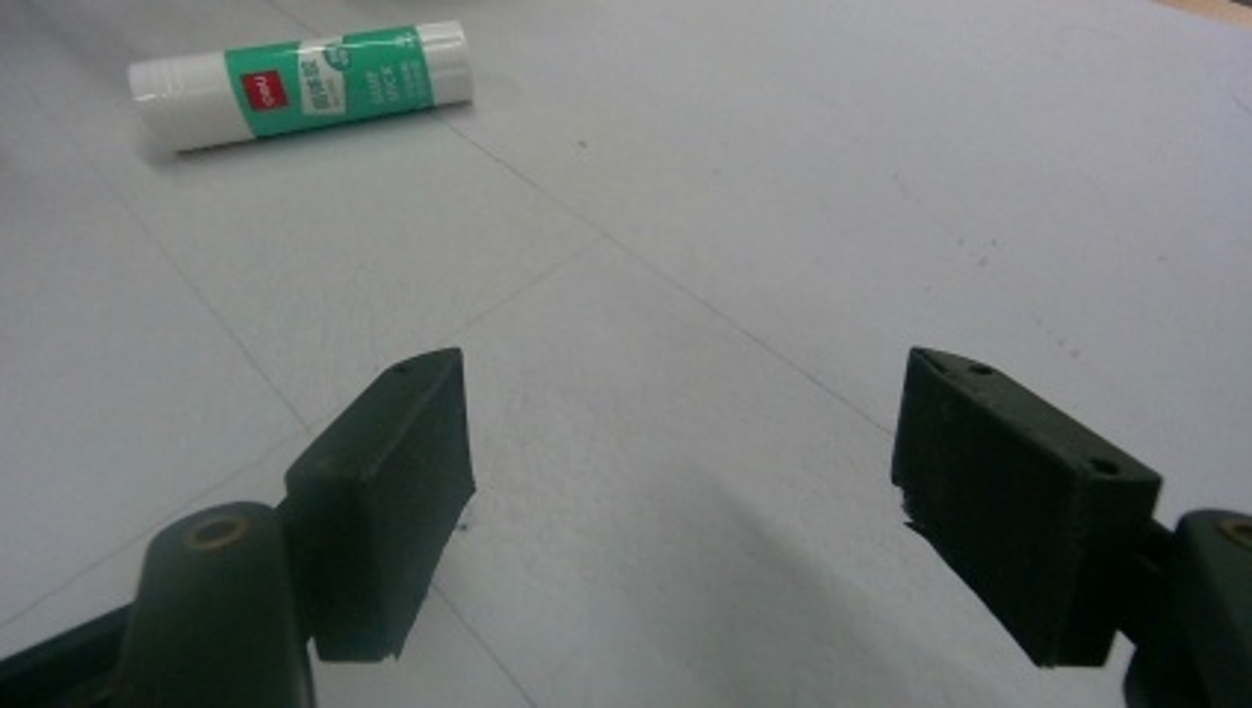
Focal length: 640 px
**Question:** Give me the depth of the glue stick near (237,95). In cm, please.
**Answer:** roughly 19.0 centimeters

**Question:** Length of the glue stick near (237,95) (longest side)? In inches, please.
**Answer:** roughly 3.8 inches

